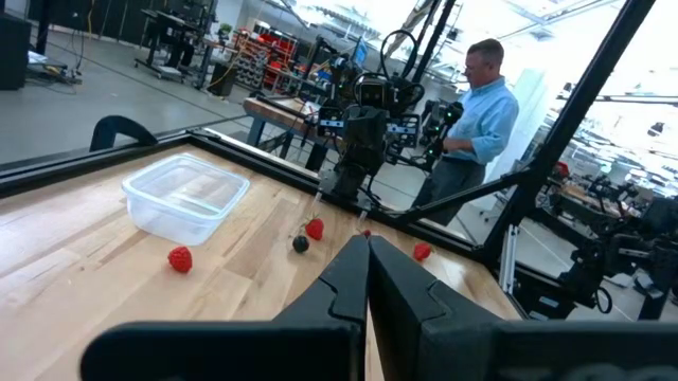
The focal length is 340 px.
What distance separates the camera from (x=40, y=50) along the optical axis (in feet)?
12.24

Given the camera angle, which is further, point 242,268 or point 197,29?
point 197,29

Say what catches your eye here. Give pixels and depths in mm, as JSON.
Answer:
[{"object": "person", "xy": [479, 116], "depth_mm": 1844}]

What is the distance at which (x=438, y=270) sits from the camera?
0.66 meters

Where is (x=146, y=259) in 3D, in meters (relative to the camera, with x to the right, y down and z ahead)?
(-0.207, 0.071, 0.362)

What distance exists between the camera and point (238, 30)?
451.6cm

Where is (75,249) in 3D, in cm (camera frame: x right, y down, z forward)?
(-26.2, 5.5, 33.5)

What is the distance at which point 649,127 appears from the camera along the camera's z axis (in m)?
3.28

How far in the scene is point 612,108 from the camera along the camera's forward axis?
3542 millimetres

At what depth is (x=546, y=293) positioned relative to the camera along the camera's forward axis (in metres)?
0.83

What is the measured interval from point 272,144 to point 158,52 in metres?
3.99

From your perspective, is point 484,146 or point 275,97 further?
point 275,97

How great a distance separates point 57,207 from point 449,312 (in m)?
0.47

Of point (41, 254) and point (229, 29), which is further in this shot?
point (229, 29)

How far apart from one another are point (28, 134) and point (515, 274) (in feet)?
10.13

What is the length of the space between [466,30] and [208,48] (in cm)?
345.3

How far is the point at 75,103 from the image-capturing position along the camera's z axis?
3297 millimetres

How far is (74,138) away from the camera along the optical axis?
8.485 ft
